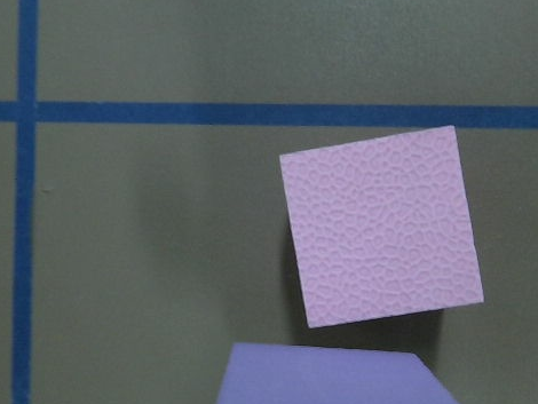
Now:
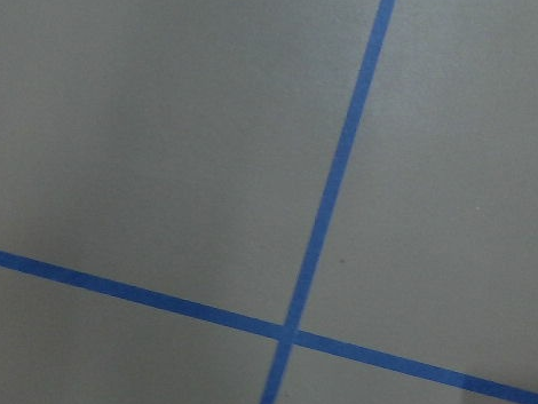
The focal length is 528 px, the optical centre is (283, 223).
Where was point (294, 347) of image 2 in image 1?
[38, 125]
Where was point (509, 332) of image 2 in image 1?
[331, 25]
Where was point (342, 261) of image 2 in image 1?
out of view
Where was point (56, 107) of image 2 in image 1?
out of view
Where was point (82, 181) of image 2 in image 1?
out of view
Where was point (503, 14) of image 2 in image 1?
out of view
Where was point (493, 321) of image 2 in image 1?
[303, 15]
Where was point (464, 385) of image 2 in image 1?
[280, 117]
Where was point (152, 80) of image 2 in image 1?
out of view
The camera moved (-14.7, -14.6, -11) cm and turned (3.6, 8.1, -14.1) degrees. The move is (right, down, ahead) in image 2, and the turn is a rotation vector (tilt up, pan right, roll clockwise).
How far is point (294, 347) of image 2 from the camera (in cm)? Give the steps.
Match in image 1: (38, 125)
Lens distortion: small
With the camera's turn undone = (38, 125) rotated by (-3.6, -8.1, 14.1) degrees = (-24, 83)
Disparity in x = -24 − 294 = -318 px
Pixels from centre = -24 − 283 = -307 px
Depth = (focal length × move right − pixels from centre × move ahead) ÷ disparity = (528 × (-14.7) − (-307) × (-11)) ÷ (-318) = (-7761.6 − 3377) ÷ (-318) = -11138.6 ÷ (-318) = 35.0 cm
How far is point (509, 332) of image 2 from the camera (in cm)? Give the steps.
Match in image 1: (331, 25)
Lens distortion: small
With the camera's turn undone = (331, 25) rotated by (-3.6, -8.1, 14.1) degrees = (298, 71)
Disparity in y = 71 − 332 = -261 px
Pixels from centre = 71 − 223 = -152 px
Depth = (focal length × move down − pixels from centre × move ahead) ÷ disparity = (528 × (-14.6) − (-152) × (-11)) ÷ (-261) = (-7708.8 − 1672) ÷ (-261) = -9380.8 ÷ (-261) = 35.9 cm
